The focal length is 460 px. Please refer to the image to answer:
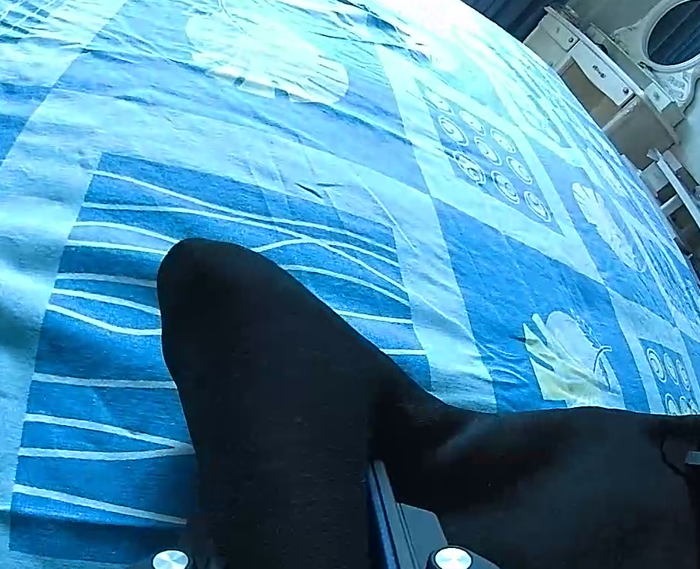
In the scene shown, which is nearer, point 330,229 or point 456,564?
point 456,564

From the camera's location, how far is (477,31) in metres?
0.891

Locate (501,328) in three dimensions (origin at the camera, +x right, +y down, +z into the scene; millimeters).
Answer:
(79, 21, 231)

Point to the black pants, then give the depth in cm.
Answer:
(284, 414), 9.7 cm

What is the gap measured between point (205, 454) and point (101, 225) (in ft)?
0.305

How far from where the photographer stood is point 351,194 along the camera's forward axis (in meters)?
0.226

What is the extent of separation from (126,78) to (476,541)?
0.252 metres

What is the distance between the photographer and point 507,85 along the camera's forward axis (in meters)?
0.653

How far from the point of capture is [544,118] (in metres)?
0.659

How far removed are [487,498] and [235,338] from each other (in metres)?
0.103

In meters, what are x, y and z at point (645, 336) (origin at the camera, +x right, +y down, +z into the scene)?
(0.290, 0.038, 0.382)

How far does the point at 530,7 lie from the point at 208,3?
10.106 ft

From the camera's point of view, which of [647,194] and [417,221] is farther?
[647,194]

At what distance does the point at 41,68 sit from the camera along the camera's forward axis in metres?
0.172

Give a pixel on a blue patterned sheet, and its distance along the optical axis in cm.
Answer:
[89,175], 15.1 cm

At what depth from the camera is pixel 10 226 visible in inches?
4.81

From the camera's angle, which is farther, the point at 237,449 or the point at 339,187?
the point at 339,187

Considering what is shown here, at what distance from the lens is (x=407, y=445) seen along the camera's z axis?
13.4 cm

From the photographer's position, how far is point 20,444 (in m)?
0.090
